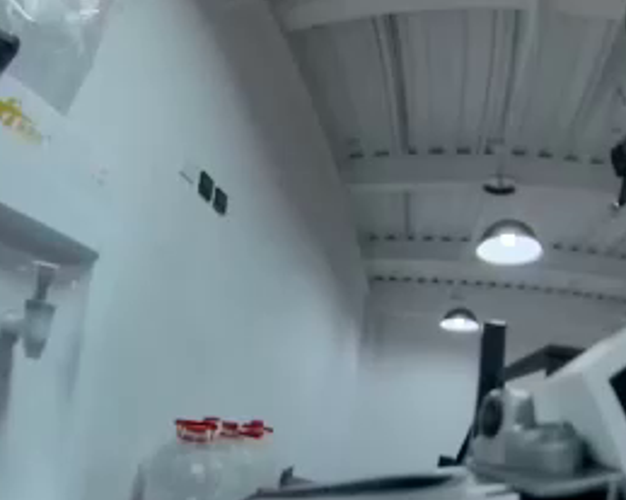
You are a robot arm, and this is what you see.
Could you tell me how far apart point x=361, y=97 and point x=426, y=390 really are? Roughly 3.52 m.
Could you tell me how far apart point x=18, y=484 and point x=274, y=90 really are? Roughly 2.40 m.
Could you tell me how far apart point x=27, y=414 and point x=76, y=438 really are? Roughly 0.05 m.
